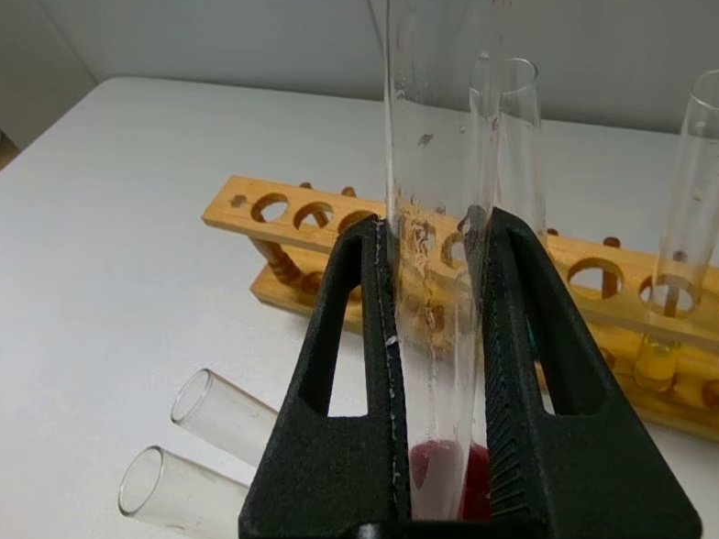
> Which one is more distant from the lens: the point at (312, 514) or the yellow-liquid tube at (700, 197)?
the yellow-liquid tube at (700, 197)
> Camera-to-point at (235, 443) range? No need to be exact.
18 cm
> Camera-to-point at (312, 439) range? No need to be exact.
9 cm
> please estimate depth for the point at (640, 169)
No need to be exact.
39 cm
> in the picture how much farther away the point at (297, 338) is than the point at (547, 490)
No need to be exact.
31 cm
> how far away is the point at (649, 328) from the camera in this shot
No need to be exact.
23 cm
